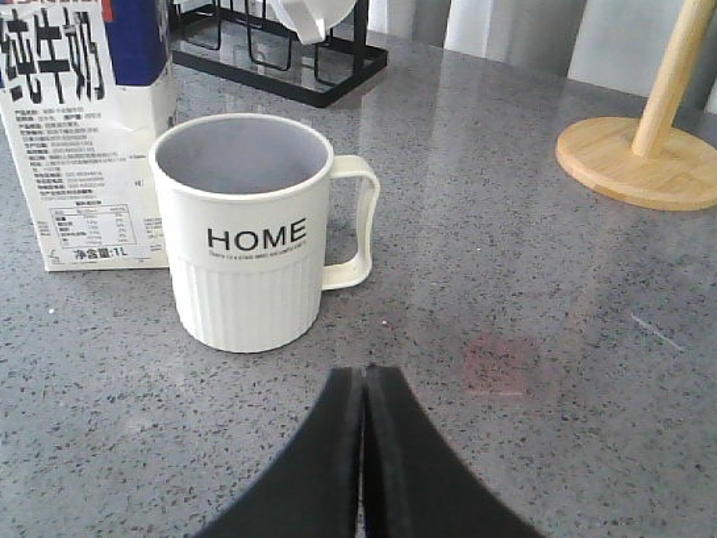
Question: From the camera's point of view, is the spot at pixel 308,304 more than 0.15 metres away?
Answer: Yes

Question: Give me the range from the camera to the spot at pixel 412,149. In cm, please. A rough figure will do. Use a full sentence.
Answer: Seen from the camera, the spot at pixel 412,149 lies at a depth of 52 centimetres.

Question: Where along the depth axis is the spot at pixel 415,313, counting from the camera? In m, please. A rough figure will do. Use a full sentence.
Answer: Along the camera's viewing axis, the spot at pixel 415,313 is 0.36 metres out.

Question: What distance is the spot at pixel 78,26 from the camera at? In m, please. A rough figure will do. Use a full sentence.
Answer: The estimated depth of the spot at pixel 78,26 from the camera is 0.31 metres.

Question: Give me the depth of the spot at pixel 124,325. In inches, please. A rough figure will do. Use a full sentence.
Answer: The spot at pixel 124,325 sits 13 inches from the camera.

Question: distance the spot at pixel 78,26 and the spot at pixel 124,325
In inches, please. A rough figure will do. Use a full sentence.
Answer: The spot at pixel 124,325 lies at a distance from the spot at pixel 78,26 of about 6 inches.

